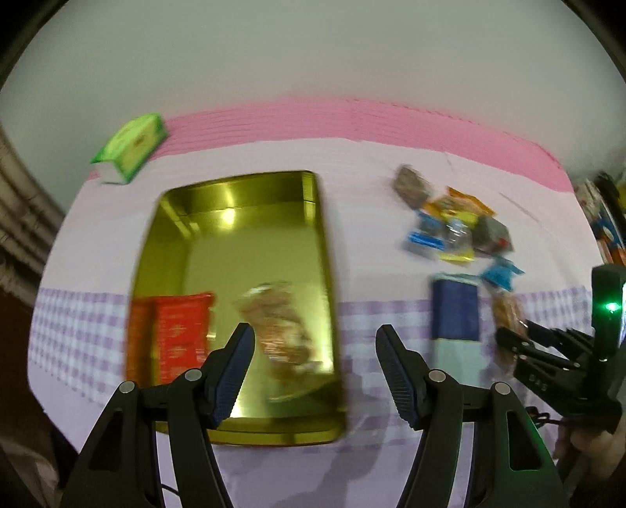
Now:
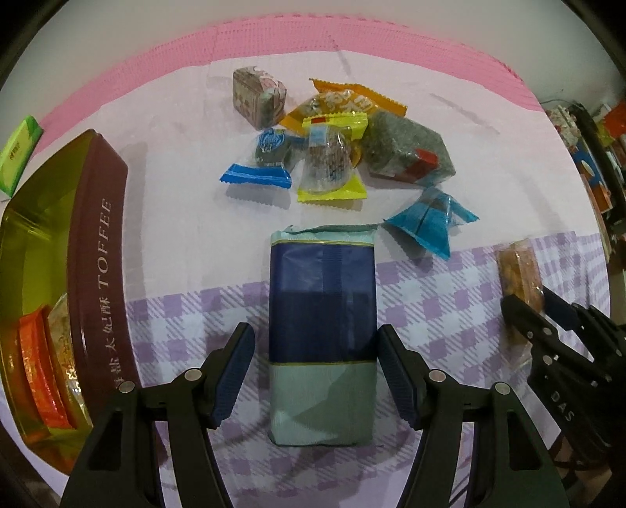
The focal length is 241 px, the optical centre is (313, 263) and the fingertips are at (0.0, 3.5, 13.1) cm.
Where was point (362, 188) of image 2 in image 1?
[472, 256]
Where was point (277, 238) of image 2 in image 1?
[439, 277]
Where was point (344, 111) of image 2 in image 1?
[465, 210]
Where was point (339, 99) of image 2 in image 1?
[462, 203]
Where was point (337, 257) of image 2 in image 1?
[465, 290]
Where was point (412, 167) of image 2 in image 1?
[494, 247]
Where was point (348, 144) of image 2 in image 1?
[466, 230]
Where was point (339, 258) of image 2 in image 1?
[466, 291]
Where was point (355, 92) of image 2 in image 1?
[471, 200]
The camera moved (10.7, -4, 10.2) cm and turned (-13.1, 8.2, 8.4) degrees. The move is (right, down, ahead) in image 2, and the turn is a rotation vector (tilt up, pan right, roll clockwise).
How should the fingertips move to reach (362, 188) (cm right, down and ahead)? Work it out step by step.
Same point in image 1: (472, 256)
Lens distortion: too large to triangulate
Estimated depth ~ 13.9 cm
Right of the camera ~ 3.0 cm
Down from the camera ~ -4.5 cm
From the fingertips = (right, down, depth) - fingertips = (3.0, -4.5, 13.9) - (0.0, 3.5, 13.1) = (3.0, -8.0, 0.8) cm
Is that point where the fingertips would close? no
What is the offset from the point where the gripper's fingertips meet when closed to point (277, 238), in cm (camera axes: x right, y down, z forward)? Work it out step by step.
Same point in image 1: (439, 277)
Lens distortion: too large to triangulate
Estimated depth ~ 12.0 cm
Right of the camera = (x - centre x) * depth / focal length = (277 - 313) * 12.0 / 241 = -1.8 cm
Down from the camera = (y - centre y) * depth / focal length = (238 - 263) * 12.0 / 241 = -1.2 cm
From the fingertips = (right, down, depth) - fingertips = (-1.8, -1.2, 12.0) - (0.0, 3.5, 13.1) = (-1.8, -4.7, -1.1) cm
Is that point where the fingertips would close? no
